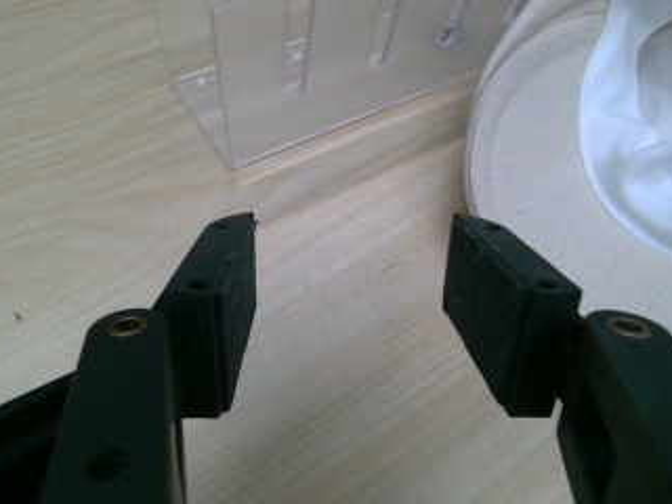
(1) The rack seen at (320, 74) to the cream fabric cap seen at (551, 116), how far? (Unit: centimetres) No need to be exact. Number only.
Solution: 9
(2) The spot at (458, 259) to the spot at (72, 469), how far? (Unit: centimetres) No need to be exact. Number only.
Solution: 9
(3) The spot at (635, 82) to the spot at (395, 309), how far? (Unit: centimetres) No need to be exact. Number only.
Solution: 14
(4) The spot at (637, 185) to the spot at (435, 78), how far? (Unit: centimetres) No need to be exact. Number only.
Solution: 10
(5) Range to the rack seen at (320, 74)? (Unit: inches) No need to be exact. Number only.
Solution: 7
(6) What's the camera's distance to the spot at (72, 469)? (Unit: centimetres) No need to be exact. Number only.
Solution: 5
